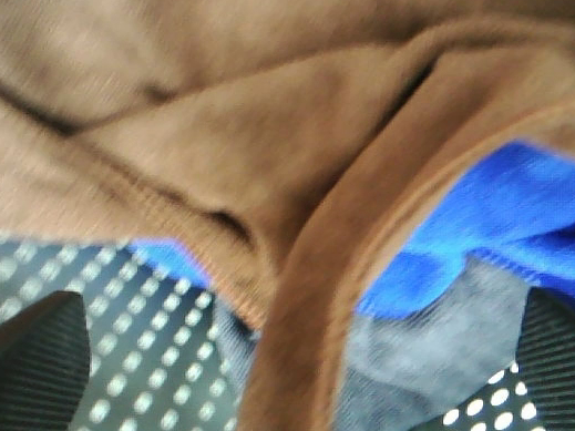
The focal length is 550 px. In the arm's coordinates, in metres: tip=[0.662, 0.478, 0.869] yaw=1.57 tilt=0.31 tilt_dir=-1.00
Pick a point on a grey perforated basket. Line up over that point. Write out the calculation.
Grey perforated basket: at (140, 386)
Where the gripper would land: (303, 328)
Error right in the image ≈ -0.063 m
Error up in the image ≈ -0.069 m
Image right, in the arm's axes = (cos(yaw), sin(yaw)) = (cos(1.57), sin(1.57)) = (0.001, 1.000)
Image up, in the arm's axes = (-sin(yaw), cos(yaw)) = (-1.000, 0.001)
Move = error right · image right + error up · image up = -0.063 · (0.001, 1.000) + (-0.069) · (-1.000, 0.001) = (0.069, -0.063) m
Goal = tip + move = (0.662, 0.478) + (0.069, -0.063) = (0.731, 0.415) m
Length of the move = √(0.069² + (-0.063)²) = 0.093 m
Already lined up (within 0.02 m)? 0.093 ≥ 0.02, so no
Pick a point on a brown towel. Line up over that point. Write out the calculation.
Brown towel: at (229, 111)
Where the gripper would land: (303, 328)
Error right in the image ≈ -0.040 m
Error up in the image ≈ 0.022 m
Image right, in the arm's axes = (cos(yaw), sin(yaw)) = (cos(1.57), sin(1.57)) = (0.001, 1.000)
Image up, in the arm's axes = (-sin(yaw), cos(yaw)) = (-1.000, 0.001)
Move = error right · image right + error up · image up = -0.040 · (0.001, 1.000) + 0.022 · (-1.000, 0.001) = (-0.022, -0.040) m
Goal = tip + move = (0.662, 0.478) + (-0.022, -0.040) = (0.640, 0.438) m
Length of the move = √((-0.022)² + (-0.040)²) = 0.046 m
Already lined up (within 0.02 m)? 0.046 ≥ 0.02, so no
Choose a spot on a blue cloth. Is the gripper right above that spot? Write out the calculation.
Blue cloth: at (529, 219)
Where the gripper would land: (303, 328)
Error right in the image ≈ 0.052 m
Error up in the image ≈ 0.002 m
Image right, in the arm's axes = (cos(yaw), sin(yaw)) = (cos(1.57), sin(1.57)) = (0.001, 1.000)
Image up, in the arm's axes = (-sin(yaw), cos(yaw)) = (-1.000, 0.001)
Move = error right · image right + error up · image up = 0.052 · (0.001, 1.000) + 0.002 · (-1.000, 0.001) = (-0.002, 0.052) m
Goal = tip + move = (0.662, 0.478) + (-0.002, 0.052) = (0.660, 0.530) m
Length of the move = √((-0.002)² + 0.052²) = 0.052 m
Lined up (within 0.02 m)? 0.052 ≥ 0.02, so no
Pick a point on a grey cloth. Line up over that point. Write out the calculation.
Grey cloth: at (438, 344)
Where the gripper would land: (303, 328)
Error right in the image ≈ 0.035 m
Error up in the image ≈ -0.057 m
Image right, in the arm's axes = (cos(yaw), sin(yaw)) = (cos(1.57), sin(1.57)) = (0.001, 1.000)
Image up, in the arm's axes = (-sin(yaw), cos(yaw)) = (-1.000, 0.001)
Move = error right · image right + error up · image up = 0.035 · (0.001, 1.000) + (-0.057) · (-1.000, 0.001) = (0.057, 0.035) m
Goal = tip + move = (0.662, 0.478) + (0.057, 0.035) = (0.719, 0.513) m
Length of the move = √(0.057² + 0.035²) = 0.067 m
Already lined up (within 0.02 m)? 0.067 ≥ 0.02, so no
